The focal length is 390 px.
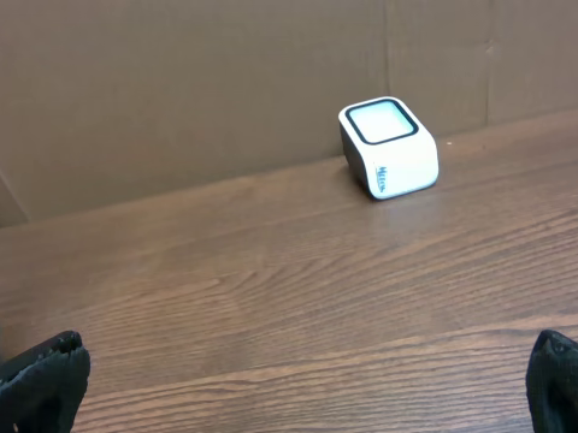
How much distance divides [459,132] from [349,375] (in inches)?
18.27

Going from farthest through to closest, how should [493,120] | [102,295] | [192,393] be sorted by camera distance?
[493,120] → [102,295] → [192,393]

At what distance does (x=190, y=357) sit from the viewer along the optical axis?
1.057ft

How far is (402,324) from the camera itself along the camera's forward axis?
0.309m

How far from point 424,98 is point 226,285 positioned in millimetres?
415

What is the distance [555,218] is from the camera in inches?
15.08

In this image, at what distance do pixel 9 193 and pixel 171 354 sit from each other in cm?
55.2

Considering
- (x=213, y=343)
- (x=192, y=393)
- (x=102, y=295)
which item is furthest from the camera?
(x=102, y=295)

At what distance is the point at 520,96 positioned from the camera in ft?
1.949

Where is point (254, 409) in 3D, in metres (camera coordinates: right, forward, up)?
(-0.024, 0.271, -0.135)

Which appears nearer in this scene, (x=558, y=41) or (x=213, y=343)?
(x=213, y=343)

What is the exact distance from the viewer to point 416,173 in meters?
0.469

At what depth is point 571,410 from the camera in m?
0.081

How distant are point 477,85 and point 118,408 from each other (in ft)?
1.994

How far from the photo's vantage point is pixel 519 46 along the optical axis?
55.7cm

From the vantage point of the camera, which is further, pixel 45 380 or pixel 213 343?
pixel 213 343

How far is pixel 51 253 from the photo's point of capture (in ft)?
1.750

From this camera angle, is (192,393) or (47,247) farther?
(47,247)

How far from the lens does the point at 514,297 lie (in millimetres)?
310

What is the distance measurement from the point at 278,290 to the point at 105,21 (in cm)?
45.3

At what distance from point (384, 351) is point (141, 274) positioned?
28.6 centimetres

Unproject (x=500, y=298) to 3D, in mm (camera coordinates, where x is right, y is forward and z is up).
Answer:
(168, 311, -66)

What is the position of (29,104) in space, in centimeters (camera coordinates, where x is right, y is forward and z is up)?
(-40.4, 59.9, 17.5)
